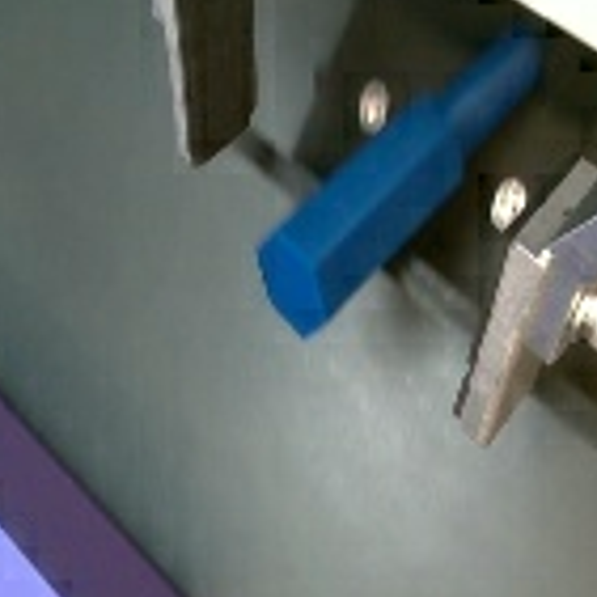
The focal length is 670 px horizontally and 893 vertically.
Can you tell how far the point at (x=10, y=251) is from the camera, in cm? Return JSON.

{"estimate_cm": 28.5}

Compare the depth of the point at (x=222, y=65) and the point at (x=6, y=366); which is closer to the camera? Return JSON.

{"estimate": "point at (x=222, y=65)"}

Which of the point at (x=357, y=82) and the point at (x=429, y=298) is at the front, depth-wise? Return JSON.

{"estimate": "point at (x=429, y=298)"}

Measure the straight-line distance from the point at (x=357, y=82) to the point at (x=425, y=209). In cm, please. Return JSON.

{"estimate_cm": 7.2}

From the camera, how far is the point at (x=243, y=91), in cm? Return JSON.

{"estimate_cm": 17.7}

How far is the point at (x=425, y=209) from where the picture was taken, in cm? Return JSON.

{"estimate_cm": 17.0}

What's the length of the vector from the point at (x=429, y=298) to the point at (x=6, y=366), in cm? Return JSON.

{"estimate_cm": 19.4}

